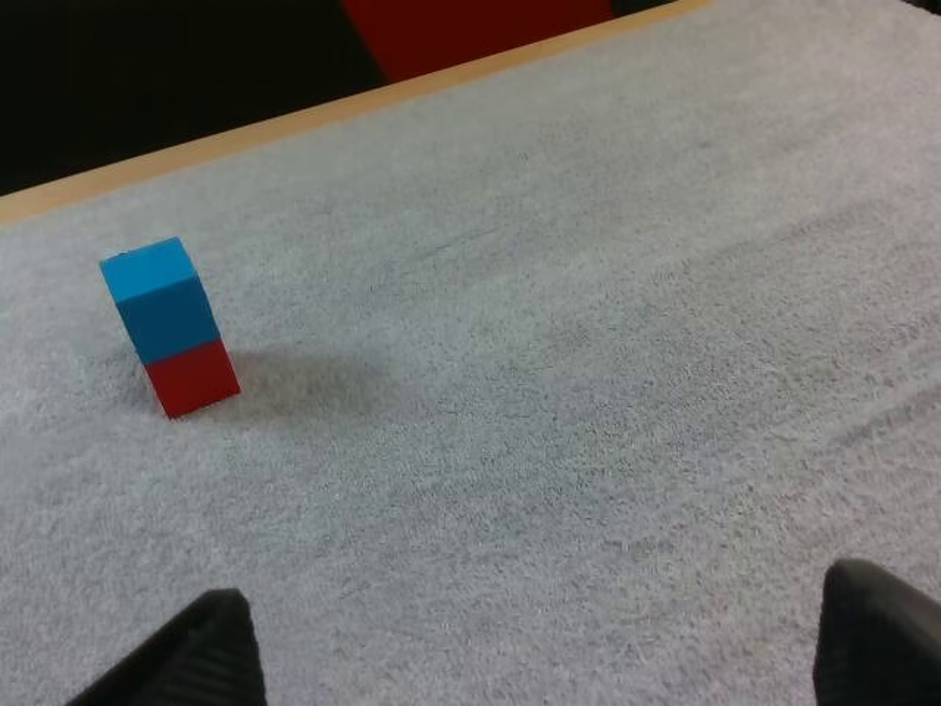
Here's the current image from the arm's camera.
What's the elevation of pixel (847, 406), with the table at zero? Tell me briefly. It's 0.0 cm up.
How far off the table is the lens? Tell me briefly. It's 32.2 cm up.
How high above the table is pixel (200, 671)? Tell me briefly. It's 24.5 cm up.
